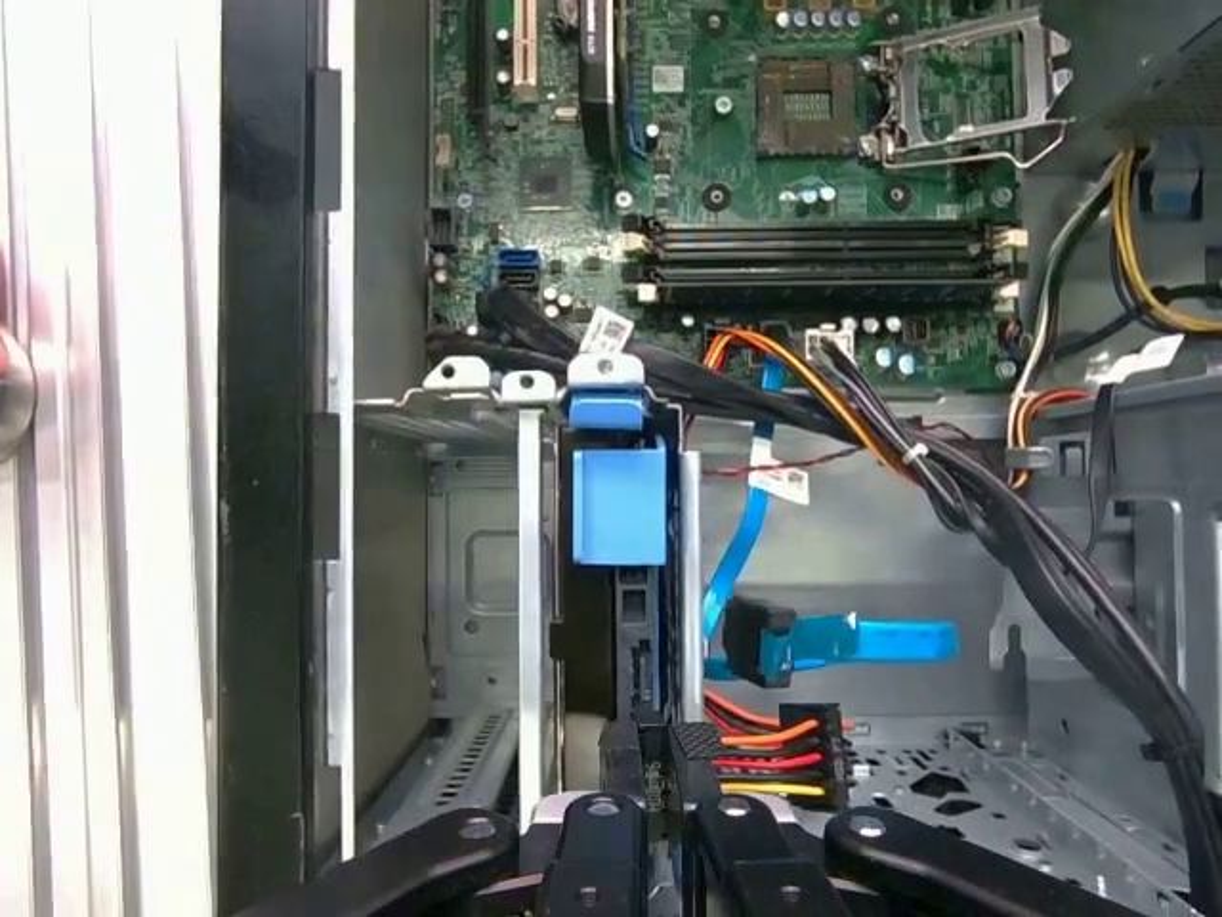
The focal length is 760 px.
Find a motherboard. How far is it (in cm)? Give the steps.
Position in the image: (669, 163)
Endpoints: (434, 196), (1018, 196)
Span in the image = 1018 - 434 = 584 px
Actual span ≈ 24.1 cm
Depth = focal length × actual span / span in the image = 760 × 24.1 / 584 = 31.4 cm
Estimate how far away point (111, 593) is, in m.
0.336
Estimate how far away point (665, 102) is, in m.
0.315
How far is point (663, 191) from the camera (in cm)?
31.4
